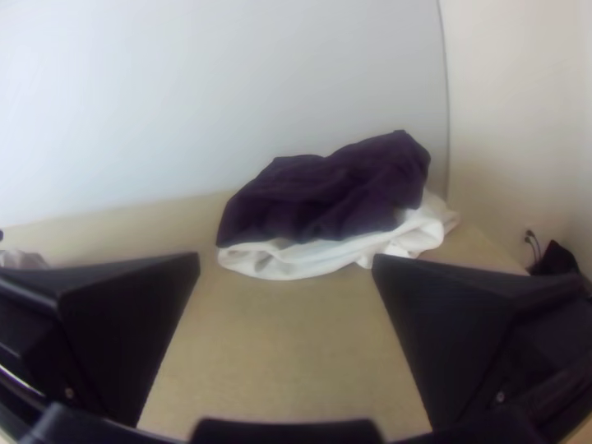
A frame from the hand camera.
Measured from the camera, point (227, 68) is 0.60 meters away.
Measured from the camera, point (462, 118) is 0.69 meters away.
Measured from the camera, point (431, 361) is 0.07 meters away.
